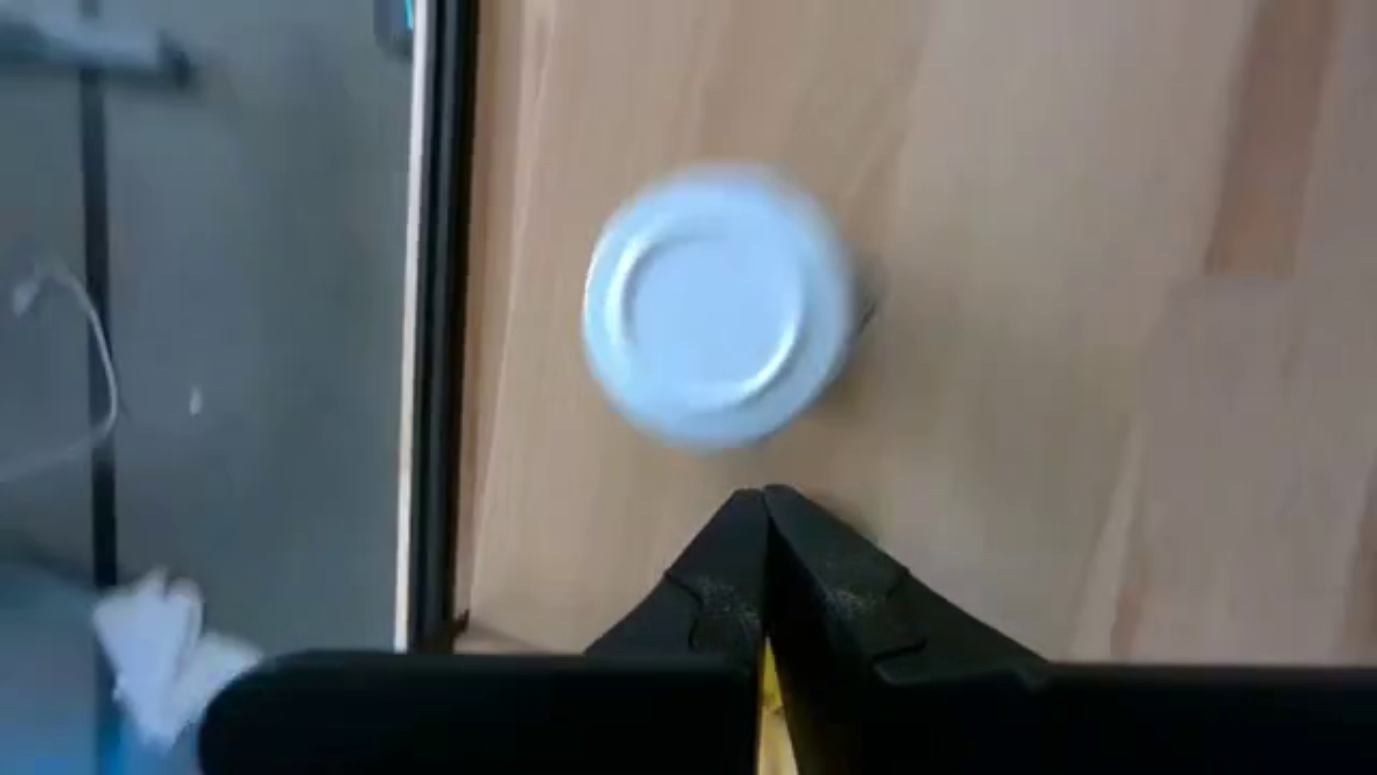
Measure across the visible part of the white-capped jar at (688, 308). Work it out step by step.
Physical span ≈ 4.4 cm
Edge pixels: (584, 304), (857, 316)
Span in pixels = √((857 - 584)² + (316 - 304)²) = 273 px
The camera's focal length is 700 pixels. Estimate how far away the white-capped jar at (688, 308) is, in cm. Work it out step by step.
Distance = focal length · physical span / span in pixels = 700 · 4.4 / 273 = 11.3 cm
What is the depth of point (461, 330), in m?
0.409
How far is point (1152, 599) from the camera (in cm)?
32.6
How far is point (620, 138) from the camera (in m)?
0.219
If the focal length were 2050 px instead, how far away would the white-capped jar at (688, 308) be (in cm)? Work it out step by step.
Distance = focal length · physical span / span in pixels = 2050 · 4.4 / 273 = 33.0 cm
